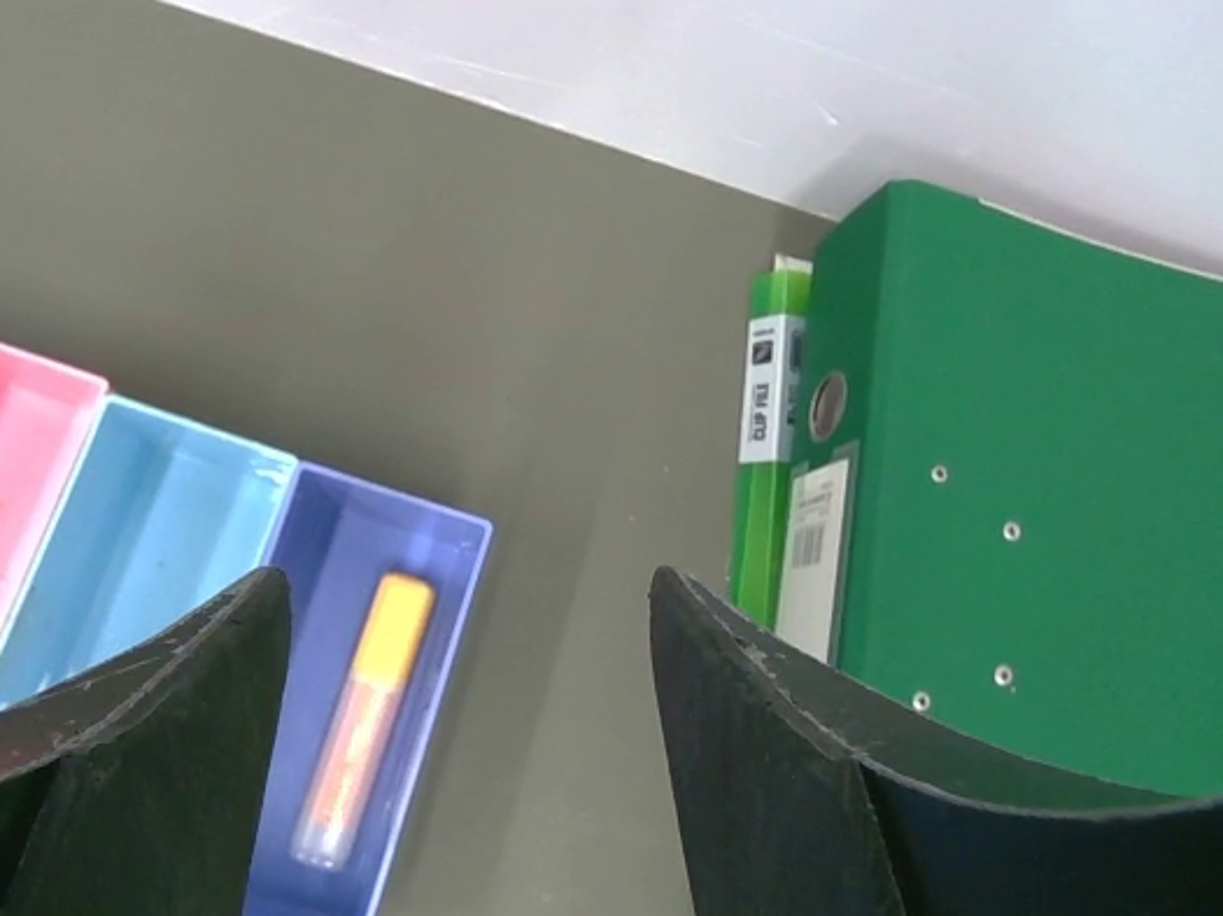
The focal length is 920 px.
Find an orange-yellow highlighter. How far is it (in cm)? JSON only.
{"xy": [390, 639], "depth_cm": 37.0}
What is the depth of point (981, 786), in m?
0.066
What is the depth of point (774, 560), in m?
0.394
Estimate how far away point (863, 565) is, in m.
0.327
